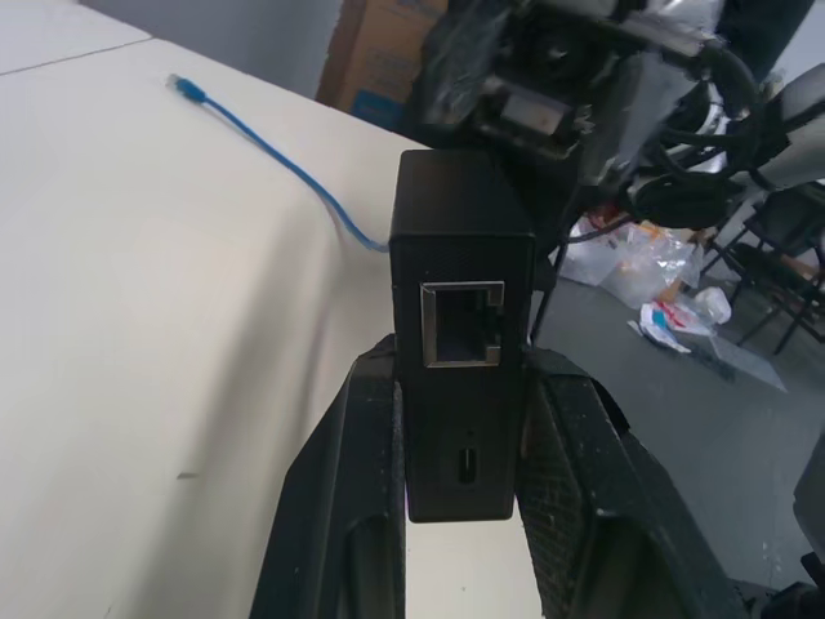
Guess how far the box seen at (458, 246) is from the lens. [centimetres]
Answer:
7.6
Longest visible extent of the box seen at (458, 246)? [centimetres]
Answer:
7.7
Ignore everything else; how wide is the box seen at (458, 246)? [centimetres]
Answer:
2.0
